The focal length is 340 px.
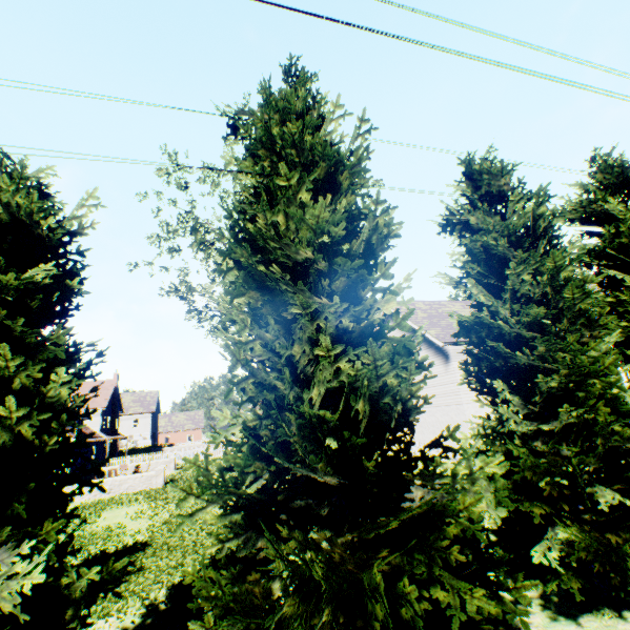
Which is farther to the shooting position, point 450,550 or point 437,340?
point 437,340

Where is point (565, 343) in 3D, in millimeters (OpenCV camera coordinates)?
(5181, 585, 7073)

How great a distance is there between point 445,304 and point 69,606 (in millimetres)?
26002

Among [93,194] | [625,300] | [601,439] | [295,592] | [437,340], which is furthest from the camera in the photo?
[437,340]

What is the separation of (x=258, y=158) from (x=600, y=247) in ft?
35.7

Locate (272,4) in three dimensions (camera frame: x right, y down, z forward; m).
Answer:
(-0.47, -3.42, 3.67)

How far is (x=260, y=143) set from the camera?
6530 millimetres

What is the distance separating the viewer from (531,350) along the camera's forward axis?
7656 millimetres

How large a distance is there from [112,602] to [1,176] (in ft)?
32.1

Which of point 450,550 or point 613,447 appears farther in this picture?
point 613,447

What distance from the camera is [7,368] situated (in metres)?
4.15

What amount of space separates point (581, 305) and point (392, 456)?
4989 mm

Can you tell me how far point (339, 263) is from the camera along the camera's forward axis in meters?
5.73

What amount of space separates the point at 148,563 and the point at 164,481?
443 inches

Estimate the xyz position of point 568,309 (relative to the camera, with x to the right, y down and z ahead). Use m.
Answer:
(5.35, -0.11, 7.21)

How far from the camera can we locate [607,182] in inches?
441

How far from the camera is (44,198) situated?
20.5 ft

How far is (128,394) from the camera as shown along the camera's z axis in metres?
64.5

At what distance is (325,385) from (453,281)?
20.3 feet

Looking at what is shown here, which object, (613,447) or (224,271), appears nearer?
(224,271)

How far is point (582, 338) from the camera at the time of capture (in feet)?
25.3

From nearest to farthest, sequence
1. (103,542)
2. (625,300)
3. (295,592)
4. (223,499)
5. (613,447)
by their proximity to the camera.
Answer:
(295,592) < (223,499) < (613,447) < (625,300) < (103,542)

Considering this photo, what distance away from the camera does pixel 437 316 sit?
23.3m
